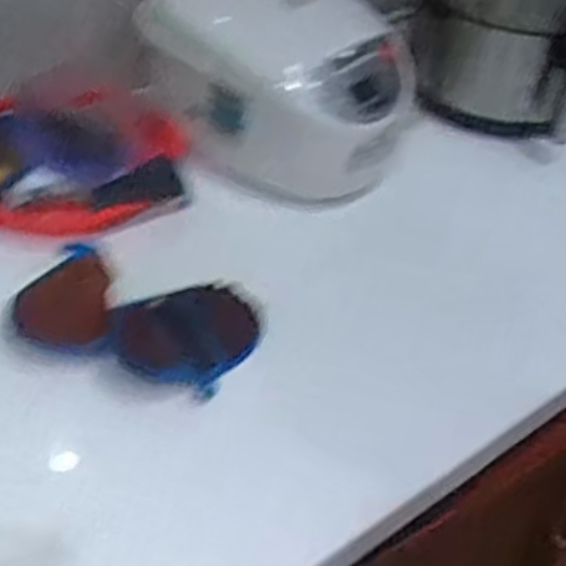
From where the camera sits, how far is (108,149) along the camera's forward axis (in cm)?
110.8

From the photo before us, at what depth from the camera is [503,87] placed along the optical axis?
3.389ft

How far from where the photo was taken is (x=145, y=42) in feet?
3.115

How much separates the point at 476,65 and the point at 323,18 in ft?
0.641

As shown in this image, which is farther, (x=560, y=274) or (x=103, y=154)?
(x=560, y=274)

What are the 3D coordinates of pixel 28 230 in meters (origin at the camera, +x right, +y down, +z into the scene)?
(-0.270, -0.056, 0.948)

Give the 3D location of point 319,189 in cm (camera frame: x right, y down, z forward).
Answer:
(4.3, -11.1, 103.3)

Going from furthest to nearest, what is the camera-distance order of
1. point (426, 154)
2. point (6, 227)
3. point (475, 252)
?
point (475, 252) > point (426, 154) > point (6, 227)

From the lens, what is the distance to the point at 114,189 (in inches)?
38.25

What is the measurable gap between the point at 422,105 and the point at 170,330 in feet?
1.341

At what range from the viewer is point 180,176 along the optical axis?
0.974 m

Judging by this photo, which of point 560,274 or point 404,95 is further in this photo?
point 560,274

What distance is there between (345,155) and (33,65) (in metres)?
0.374

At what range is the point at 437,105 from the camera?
1.033 m

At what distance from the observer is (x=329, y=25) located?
3.138ft

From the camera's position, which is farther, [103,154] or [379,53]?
[103,154]

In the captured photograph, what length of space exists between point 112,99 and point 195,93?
0.152 metres

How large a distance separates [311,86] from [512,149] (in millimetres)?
310

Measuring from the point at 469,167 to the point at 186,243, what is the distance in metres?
0.361

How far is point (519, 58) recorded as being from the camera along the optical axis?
1.012 metres

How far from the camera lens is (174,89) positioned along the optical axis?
0.939m

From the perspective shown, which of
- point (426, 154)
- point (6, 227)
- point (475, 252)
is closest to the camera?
point (6, 227)

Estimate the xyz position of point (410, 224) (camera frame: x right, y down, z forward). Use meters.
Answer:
(0.164, -0.075, 1.115)
